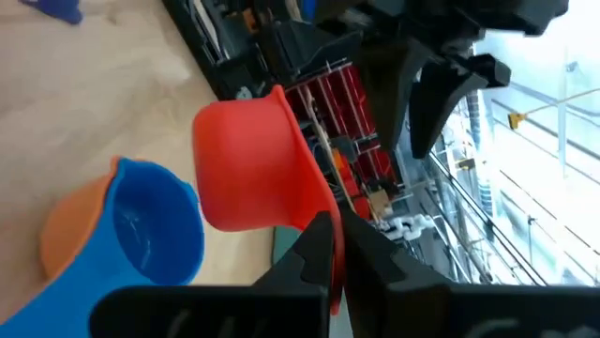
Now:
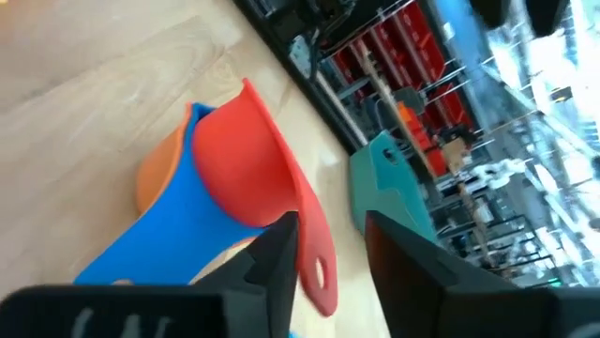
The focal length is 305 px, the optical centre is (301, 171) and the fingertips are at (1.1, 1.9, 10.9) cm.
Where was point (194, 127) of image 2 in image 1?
[118, 187]
